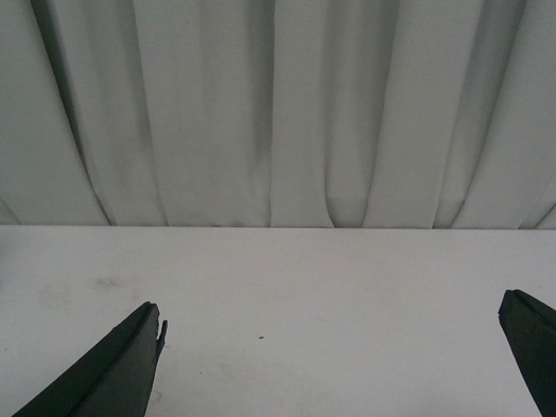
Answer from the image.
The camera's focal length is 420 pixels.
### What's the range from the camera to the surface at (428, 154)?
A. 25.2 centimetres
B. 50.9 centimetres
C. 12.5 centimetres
B

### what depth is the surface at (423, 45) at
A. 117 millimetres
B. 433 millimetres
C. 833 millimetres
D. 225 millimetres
B

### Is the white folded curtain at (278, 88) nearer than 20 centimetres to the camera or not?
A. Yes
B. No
B

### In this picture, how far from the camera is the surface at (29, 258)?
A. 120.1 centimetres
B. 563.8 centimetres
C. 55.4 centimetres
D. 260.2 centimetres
C

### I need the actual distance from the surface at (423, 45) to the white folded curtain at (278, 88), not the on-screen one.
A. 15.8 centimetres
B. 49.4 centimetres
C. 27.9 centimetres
A

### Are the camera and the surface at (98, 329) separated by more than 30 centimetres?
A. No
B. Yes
B

